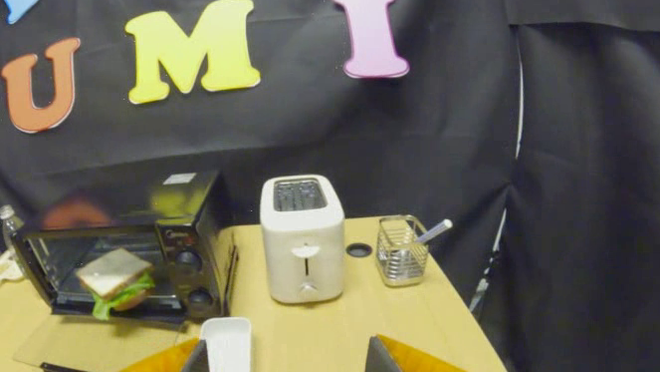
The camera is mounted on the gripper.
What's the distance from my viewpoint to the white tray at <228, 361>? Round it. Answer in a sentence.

It's 13 inches away.

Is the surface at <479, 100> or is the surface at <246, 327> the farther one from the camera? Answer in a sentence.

I'd go with the surface at <479, 100>.

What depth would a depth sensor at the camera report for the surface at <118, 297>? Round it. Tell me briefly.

Looks like 15 inches.

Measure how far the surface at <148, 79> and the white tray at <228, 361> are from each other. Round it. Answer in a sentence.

I get 30 inches.

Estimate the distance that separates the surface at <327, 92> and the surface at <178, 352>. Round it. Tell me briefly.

About 29 inches apart.

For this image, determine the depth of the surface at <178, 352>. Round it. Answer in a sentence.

I'd estimate 4 inches.

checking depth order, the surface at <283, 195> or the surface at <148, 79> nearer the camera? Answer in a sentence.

The surface at <283, 195> is nearer the lens.

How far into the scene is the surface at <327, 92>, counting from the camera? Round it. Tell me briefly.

Approximately 30 inches.

